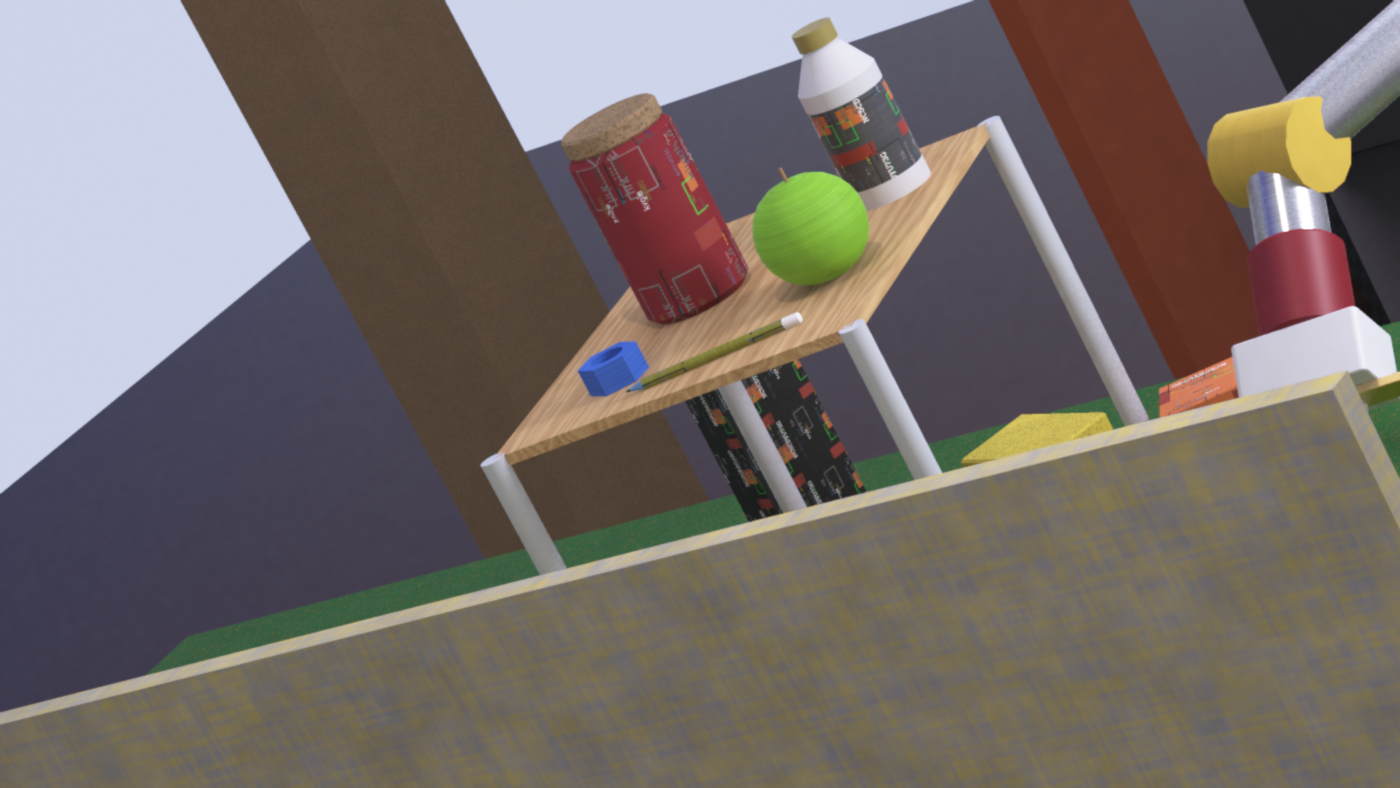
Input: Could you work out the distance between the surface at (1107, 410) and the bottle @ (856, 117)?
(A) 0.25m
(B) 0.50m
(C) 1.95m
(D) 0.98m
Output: B
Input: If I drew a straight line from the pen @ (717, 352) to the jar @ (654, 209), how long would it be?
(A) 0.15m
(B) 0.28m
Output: A
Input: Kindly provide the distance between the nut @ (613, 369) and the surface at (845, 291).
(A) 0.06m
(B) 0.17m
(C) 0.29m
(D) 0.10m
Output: B
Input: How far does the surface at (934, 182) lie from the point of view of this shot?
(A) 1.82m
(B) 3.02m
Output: B
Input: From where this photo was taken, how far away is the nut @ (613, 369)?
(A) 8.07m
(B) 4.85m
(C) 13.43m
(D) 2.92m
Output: D
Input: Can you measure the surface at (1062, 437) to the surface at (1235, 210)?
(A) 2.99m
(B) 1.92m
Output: A
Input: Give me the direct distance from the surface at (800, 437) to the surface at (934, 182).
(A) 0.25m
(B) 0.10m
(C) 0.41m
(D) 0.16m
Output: C
